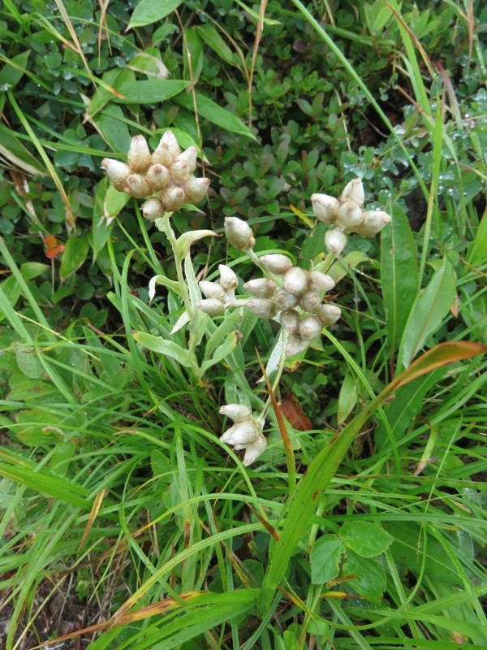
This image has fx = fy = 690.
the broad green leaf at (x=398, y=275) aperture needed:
1.3 centimetres
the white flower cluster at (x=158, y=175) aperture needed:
3.0 centimetres
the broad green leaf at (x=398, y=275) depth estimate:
24.2 centimetres
